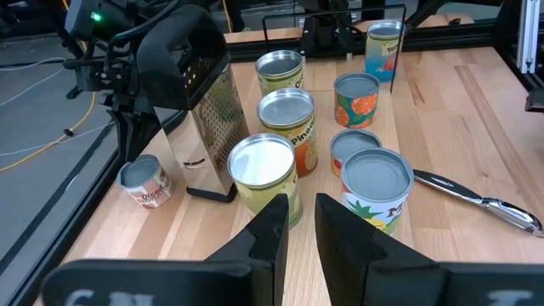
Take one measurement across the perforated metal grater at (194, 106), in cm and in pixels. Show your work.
Actual size: about 25.0 cm
Opposite edges: (171, 16), (218, 200)
Apparent size = sqrt((218 - 171)^2 + (200 - 16)^2) = 190 px
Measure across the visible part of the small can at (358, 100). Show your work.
Actual size: about 5.7 cm
Opposite edges: (335, 100), (376, 100)
Apparent size = 376 - 335 = 41 px
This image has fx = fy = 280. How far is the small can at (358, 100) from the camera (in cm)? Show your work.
Distance = focal length * actual size / apparent size = 280 * 5.7 / 41 = 38.9 cm
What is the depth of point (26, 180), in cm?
182.9
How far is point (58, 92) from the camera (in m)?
2.625
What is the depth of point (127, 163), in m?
0.425
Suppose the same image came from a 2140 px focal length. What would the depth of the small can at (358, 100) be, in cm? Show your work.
Distance = focal length * actual size / apparent size = 2140 * 5.7 / 41 = 297.5 cm
